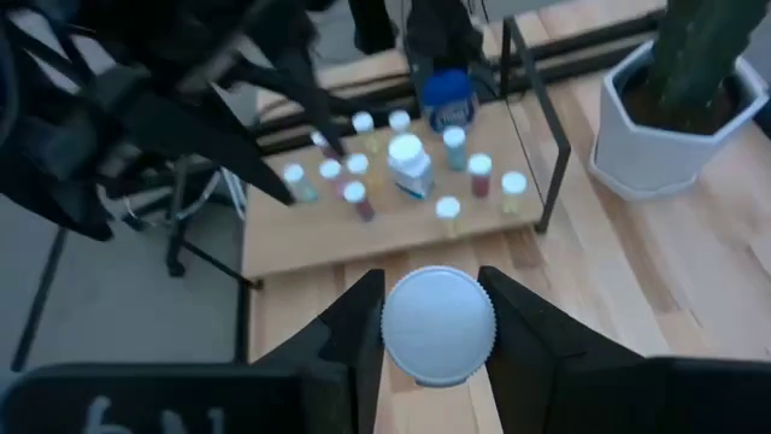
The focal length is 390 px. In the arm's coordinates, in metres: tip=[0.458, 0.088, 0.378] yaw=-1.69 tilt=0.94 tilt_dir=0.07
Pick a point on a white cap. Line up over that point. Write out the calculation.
White cap: pixel (437, 321)
Spot straight below the gripper: (428, 286)
Offset right in the image ≈ 0.004 m
Offset up in the image ≈ -0.015 m
Image right, in the arm's axes = (cos(yaw), sin(yaw)) = (cos(-1.69), sin(-1.69)) = (-0.119, -0.993)
Image up, in the arm's axes = (-sin(yaw), cos(yaw)) = (0.993, -0.119)
Move = offset right × image right + offset up × image up = 0.004 × (-0.119, -0.993) + (-0.015) × (0.993, -0.119) = (-0.015, -0.002) m
New position = tip + move = (0.458, 0.088) + (-0.015, -0.002) = (0.443, 0.086) m
Distance to move = √((-0.015)² + (-0.002)²) = 0.015 m
Lined up before the move (within 0.02 m)? 0.015 < 0.02, so yes
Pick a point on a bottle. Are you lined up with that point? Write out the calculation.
Bottle: pixel (411, 170)
Spot straight below the gripper: (428, 286)
Offset right in the image ≈ -0.050 m
Offset up in the image ≈ 0.253 m
Image right, in the arm's axes = (cos(yaw), sin(yaw)) = (cos(-1.69), sin(-1.69)) = (-0.119, -0.993)
Image up, in the arm's axes = (-sin(yaw), cos(yaw)) = (0.993, -0.119)
Move = offset right × image right + offset up × image up = -0.050 × (-0.119, -0.993) + 0.253 × (0.993, -0.119) = (0.257, 0.020) m
New position = tip + move = (0.458, 0.088) + (0.257, 0.020) = (0.715, 0.108) m
Distance to move = √(0.257² + 0.020²) = 0.258 m
Lined up (within 0.02 m)? 0.258 ≥ 0.02, so no
